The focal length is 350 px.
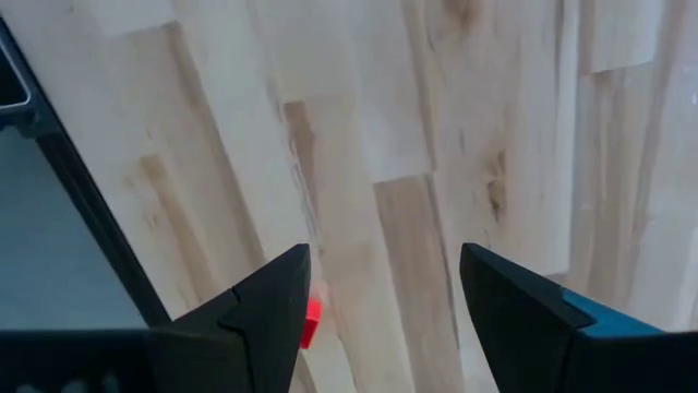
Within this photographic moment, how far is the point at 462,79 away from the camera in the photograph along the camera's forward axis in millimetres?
210

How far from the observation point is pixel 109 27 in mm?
197

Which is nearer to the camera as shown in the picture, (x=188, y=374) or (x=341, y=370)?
(x=188, y=374)

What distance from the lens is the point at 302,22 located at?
0.197 m

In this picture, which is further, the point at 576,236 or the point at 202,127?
the point at 576,236

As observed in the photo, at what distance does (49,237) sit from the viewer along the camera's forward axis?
9.88 inches

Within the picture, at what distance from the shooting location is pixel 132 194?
0.239 m

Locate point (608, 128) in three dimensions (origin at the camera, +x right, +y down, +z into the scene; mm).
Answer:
(160, -44, 223)

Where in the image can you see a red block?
(312, 321)

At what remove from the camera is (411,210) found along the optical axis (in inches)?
9.67

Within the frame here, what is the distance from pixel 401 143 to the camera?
226mm

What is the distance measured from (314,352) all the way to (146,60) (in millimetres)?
247

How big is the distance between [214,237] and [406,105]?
6.35 inches

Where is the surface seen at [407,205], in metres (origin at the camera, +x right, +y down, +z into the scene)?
(0.035, 0.006, 0.244)

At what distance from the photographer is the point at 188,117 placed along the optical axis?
21.8 cm

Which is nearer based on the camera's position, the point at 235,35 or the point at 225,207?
the point at 235,35

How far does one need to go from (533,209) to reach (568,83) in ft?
0.276

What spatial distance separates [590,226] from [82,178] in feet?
1.157
